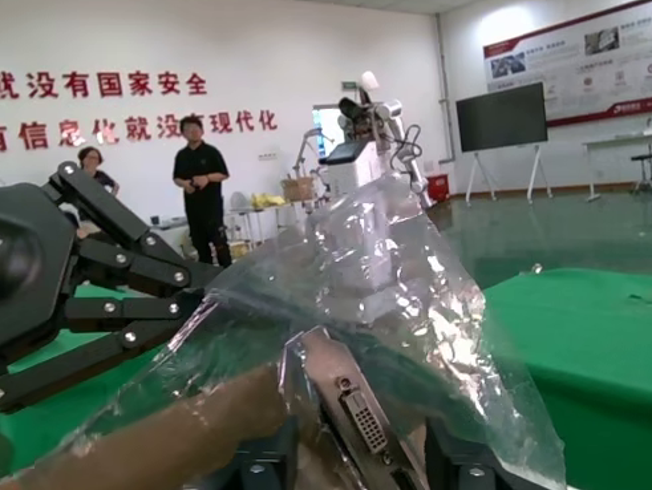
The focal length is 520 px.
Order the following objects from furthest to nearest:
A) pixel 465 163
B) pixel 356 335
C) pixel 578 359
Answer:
1. pixel 465 163
2. pixel 578 359
3. pixel 356 335

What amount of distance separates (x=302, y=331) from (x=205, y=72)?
6.551 meters

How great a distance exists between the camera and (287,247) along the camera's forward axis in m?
0.205

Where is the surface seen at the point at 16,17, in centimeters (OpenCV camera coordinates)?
(-306.1, -224.9, 511.8)

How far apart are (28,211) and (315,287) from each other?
13.1 centimetres

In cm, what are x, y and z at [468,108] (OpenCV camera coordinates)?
(201.6, -194.1, 731.1)

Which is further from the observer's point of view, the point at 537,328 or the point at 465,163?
the point at 465,163

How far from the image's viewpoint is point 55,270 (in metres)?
0.221

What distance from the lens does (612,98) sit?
6401 millimetres

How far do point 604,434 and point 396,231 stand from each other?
650 millimetres

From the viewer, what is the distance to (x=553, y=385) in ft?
2.386

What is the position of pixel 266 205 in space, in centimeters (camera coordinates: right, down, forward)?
(-66.6, -44.7, 584.6)

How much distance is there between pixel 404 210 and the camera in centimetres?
21.2

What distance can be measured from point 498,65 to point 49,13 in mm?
5693

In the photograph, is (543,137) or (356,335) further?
(543,137)

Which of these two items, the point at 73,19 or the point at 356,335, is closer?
the point at 356,335

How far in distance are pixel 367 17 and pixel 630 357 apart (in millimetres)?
7479

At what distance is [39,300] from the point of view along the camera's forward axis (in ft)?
0.706

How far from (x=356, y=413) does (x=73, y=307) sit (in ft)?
0.432

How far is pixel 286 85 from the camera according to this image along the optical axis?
6807 mm

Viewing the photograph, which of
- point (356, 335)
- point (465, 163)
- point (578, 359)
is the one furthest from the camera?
point (465, 163)

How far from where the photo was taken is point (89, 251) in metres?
0.234

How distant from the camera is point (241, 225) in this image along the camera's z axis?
5.869 m
